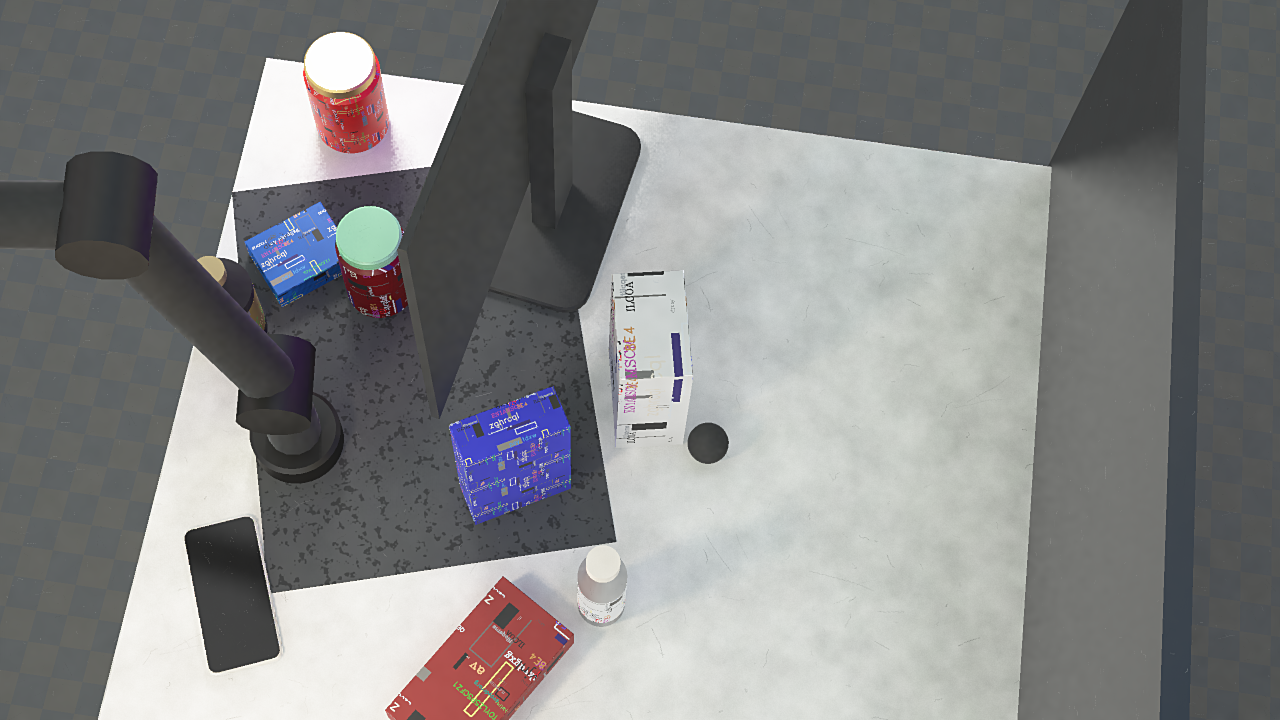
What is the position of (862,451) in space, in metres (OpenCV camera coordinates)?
(0.216, 0.089, 1.796)

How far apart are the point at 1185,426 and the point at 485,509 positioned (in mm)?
676

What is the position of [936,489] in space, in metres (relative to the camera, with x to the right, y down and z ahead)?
(0.286, 0.125, 1.783)

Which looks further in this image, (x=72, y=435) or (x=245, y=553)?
(x=72, y=435)

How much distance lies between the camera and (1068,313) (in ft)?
5.67

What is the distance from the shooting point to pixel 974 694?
5.602 ft

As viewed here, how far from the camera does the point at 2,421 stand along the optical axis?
8.026 ft

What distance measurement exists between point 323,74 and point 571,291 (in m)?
0.32

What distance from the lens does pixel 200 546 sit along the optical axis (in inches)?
68.10

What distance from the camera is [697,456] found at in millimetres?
1761

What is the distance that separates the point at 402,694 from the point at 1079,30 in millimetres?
1591

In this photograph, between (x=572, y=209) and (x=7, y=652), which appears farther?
(x=7, y=652)

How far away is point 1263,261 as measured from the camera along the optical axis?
8.517ft

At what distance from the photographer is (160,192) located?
2583 millimetres

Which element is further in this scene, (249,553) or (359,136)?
(359,136)

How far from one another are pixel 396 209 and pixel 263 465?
307 millimetres

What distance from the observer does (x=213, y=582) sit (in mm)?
1717
